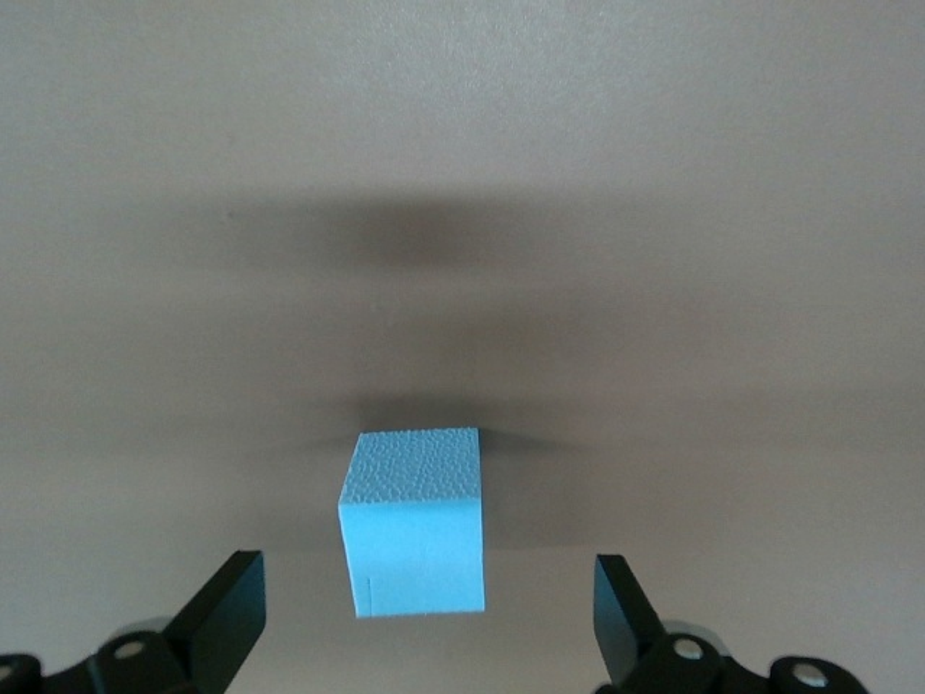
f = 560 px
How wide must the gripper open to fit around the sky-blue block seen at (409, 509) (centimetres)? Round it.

roughly 6 centimetres

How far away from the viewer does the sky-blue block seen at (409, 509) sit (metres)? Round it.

That's 0.23 metres.

